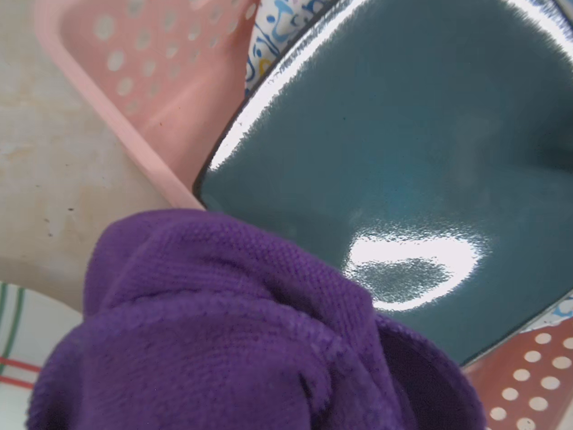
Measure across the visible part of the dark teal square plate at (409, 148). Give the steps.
Physical size ≈ 16.9 cm
Opposite edges: (311, 24), (556, 301)
Size in pixels = √((556 - 311)² + (301 - 24)²) = 370 px
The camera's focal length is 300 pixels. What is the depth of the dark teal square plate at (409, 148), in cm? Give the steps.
Distance = focal length · physical size / size in pixels = 300 · 16.9 / 370 = 13.7 cm
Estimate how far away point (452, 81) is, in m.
0.134
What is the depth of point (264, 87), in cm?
13.8
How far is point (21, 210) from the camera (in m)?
0.157
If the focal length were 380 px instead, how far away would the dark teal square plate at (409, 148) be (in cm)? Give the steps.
Distance = focal length · physical size / size in pixels = 380 · 16.9 / 370 = 17.4 cm
